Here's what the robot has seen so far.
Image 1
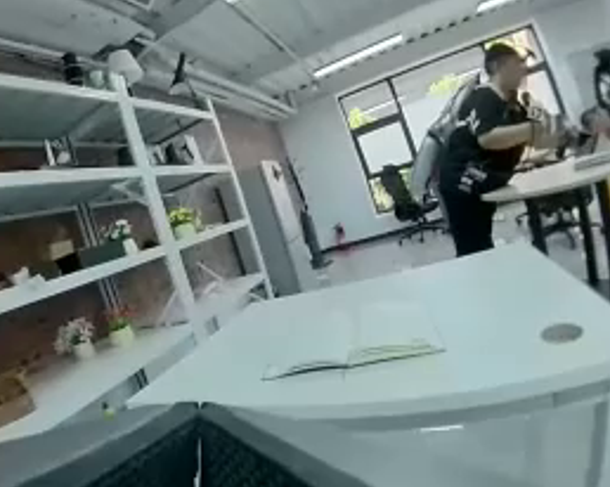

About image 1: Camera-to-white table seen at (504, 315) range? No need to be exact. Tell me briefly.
0.6m, roughly.
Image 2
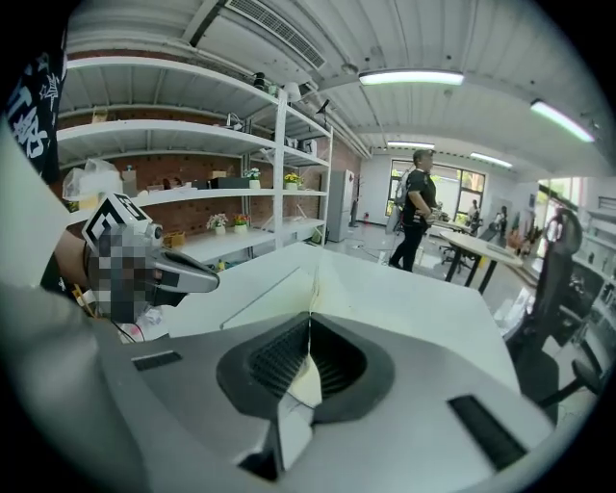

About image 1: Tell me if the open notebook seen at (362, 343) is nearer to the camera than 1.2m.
Yes.
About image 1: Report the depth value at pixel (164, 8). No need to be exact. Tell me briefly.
I'd say 2.5m.
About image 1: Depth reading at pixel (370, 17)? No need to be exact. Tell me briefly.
It's about 3.8m away.
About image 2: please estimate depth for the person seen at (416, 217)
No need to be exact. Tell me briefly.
I'd estimate 1.4m.
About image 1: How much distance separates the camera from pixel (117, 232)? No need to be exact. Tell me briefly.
Roughly 1.5m.
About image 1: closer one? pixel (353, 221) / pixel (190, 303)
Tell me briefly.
Pixel (190, 303) is in front.
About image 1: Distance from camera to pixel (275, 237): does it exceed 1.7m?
Yes.
